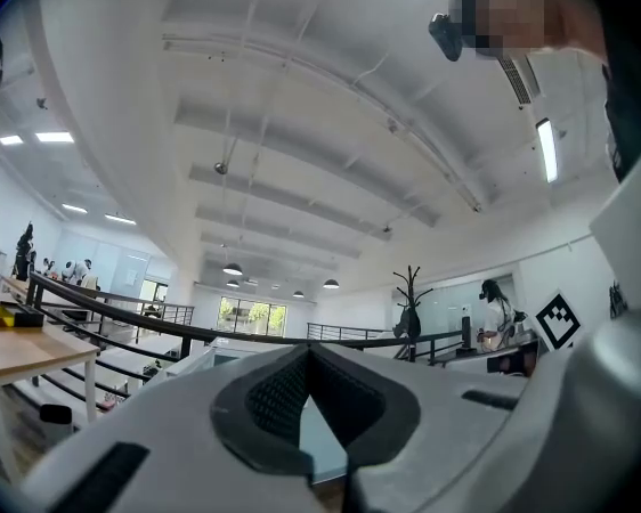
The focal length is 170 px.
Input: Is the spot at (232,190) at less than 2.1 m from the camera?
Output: no
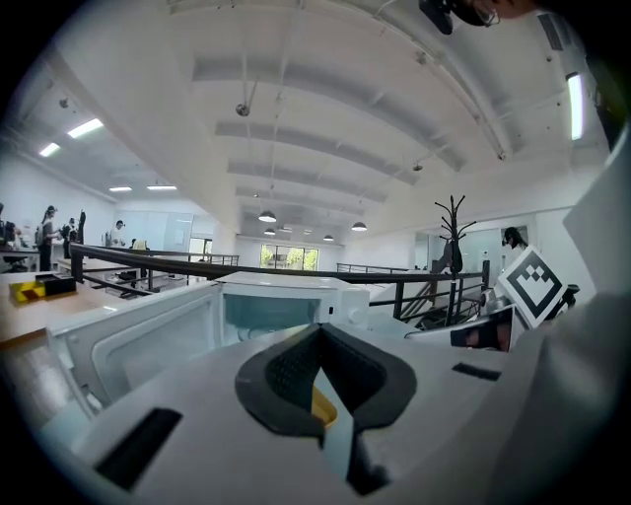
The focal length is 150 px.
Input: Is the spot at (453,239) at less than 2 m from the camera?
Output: yes
